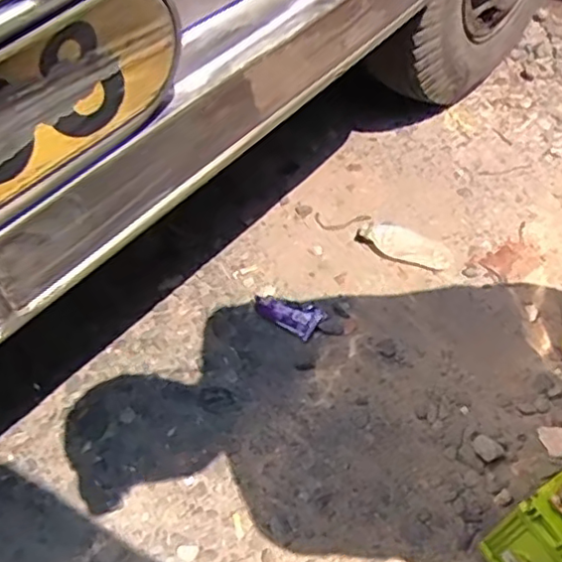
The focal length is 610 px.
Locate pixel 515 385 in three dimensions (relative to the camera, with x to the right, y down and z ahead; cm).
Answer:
(38.6, 17.3, 99.2)

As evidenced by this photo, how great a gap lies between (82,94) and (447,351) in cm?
72.7

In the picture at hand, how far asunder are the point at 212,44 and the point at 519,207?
80.8cm

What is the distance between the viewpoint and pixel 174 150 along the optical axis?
687 millimetres

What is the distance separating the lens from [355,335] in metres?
1.07

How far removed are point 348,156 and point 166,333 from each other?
0.61 m

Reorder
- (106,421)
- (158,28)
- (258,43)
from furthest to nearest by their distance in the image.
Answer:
(106,421)
(258,43)
(158,28)

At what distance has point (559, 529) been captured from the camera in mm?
604

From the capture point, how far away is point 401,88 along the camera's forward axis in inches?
52.41

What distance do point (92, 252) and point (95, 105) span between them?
0.16 metres

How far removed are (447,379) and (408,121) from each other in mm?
732

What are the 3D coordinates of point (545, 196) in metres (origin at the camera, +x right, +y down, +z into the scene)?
(0.552, -0.175, 1.281)

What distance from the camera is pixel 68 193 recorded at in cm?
59.2

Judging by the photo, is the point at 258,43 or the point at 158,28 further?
the point at 258,43

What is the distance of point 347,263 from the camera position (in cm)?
120.3

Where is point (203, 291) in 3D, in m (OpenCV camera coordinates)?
(-0.146, 0.021, 1.154)

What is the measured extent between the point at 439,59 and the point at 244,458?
872mm

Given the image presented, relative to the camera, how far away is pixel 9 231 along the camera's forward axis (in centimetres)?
56.2

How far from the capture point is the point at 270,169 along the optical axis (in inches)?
52.13

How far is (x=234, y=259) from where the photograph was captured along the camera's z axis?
1206mm

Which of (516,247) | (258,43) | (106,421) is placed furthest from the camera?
(516,247)

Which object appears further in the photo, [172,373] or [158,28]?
[172,373]
